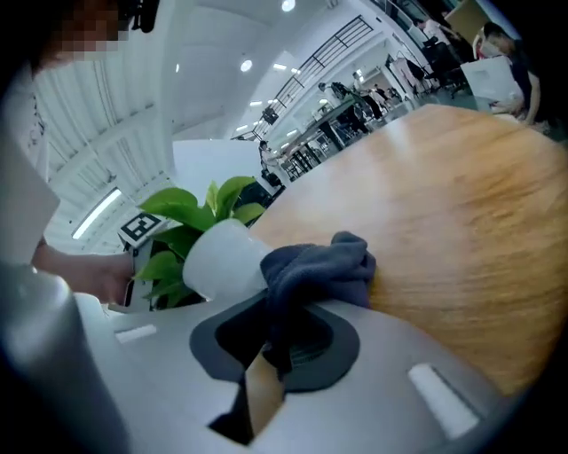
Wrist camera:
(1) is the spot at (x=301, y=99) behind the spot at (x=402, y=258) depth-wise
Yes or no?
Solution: yes
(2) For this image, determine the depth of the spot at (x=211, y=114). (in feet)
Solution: From the viewpoint of this photo, the spot at (x=211, y=114) is 18.9 ft away.
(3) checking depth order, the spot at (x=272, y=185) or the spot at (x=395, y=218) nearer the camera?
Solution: In this photo, of the spot at (x=272, y=185) and the spot at (x=395, y=218), the one closer to the camera is the spot at (x=395, y=218).
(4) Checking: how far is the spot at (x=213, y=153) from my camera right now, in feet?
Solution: Measured from the camera, the spot at (x=213, y=153) is 12.4 ft away.
